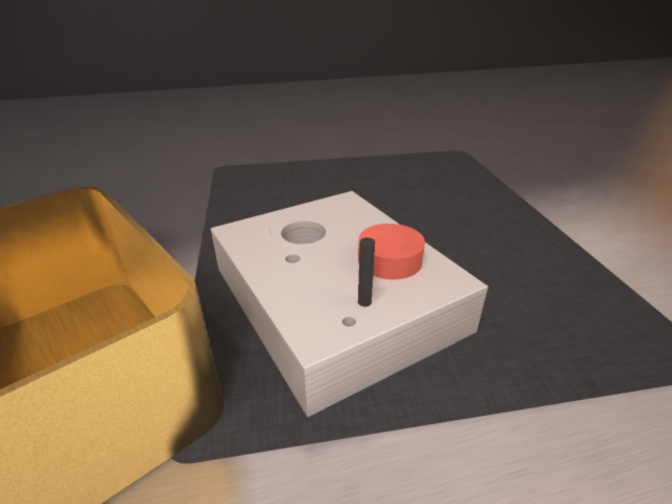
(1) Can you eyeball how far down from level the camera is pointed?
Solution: 34°
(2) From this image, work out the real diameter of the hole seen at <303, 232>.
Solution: 31 mm
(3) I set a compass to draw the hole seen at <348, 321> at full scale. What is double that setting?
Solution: 7 mm
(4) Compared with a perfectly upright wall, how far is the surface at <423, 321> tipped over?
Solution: 1°
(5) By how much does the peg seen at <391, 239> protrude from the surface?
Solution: 15 mm
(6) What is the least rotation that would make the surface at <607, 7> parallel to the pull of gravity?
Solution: 0°
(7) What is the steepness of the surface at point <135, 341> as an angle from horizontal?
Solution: 90°
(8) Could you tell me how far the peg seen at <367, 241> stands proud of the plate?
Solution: 39 mm
